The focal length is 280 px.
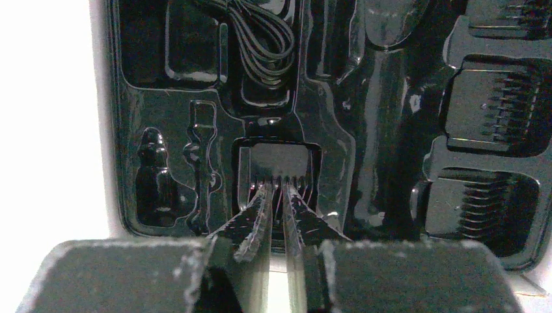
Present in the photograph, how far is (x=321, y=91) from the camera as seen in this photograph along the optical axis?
0.16 m

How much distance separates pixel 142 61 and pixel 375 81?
0.452ft

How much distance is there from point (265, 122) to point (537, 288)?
184mm

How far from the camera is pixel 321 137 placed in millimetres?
161

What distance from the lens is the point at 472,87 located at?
0.15 metres

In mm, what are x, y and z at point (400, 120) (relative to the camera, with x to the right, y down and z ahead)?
(73, -22, 166)

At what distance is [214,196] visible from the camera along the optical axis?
172 mm

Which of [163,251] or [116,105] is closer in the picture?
[163,251]

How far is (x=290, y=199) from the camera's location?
4.61 inches

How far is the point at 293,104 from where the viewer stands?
0.16 m

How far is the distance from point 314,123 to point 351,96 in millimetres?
26

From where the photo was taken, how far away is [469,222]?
166mm

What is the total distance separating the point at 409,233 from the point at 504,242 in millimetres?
54

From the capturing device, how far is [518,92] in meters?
0.15

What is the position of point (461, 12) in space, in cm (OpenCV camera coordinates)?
(9.5, -7.5, 14.3)

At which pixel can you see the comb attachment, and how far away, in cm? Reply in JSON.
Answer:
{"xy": [278, 160], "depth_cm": 16.5}
